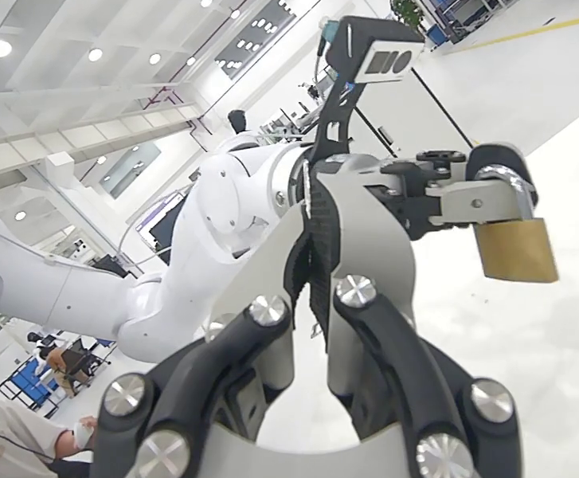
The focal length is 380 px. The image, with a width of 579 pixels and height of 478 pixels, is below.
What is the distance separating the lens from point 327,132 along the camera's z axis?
29.9cm

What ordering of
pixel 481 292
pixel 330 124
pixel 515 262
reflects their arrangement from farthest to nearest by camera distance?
pixel 481 292
pixel 330 124
pixel 515 262

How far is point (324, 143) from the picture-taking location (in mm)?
300

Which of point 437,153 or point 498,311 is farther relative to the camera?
point 498,311

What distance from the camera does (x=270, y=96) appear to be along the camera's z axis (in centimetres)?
581.4

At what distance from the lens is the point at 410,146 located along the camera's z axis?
7.545ft

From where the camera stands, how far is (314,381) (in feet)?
1.80

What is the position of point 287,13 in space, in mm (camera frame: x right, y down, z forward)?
(-1, -3582, 5728)

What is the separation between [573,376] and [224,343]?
0.31 meters

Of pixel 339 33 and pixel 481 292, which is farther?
pixel 481 292

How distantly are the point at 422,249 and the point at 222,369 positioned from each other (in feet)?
1.81

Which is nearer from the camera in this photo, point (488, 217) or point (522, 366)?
point (488, 217)

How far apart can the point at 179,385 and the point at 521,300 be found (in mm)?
387

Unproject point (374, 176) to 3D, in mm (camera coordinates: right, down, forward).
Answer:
(56, -40, 242)

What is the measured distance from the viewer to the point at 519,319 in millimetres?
356

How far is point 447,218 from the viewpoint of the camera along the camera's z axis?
218mm

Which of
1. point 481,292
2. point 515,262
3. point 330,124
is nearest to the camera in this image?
point 515,262

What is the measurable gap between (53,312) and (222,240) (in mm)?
288

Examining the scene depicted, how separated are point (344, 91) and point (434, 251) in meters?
0.35

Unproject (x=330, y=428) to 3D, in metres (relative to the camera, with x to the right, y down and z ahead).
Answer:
(0.048, 0.215, 0.453)

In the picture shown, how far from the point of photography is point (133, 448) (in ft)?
0.23

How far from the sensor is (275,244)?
4.32 inches

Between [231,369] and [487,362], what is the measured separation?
342 mm
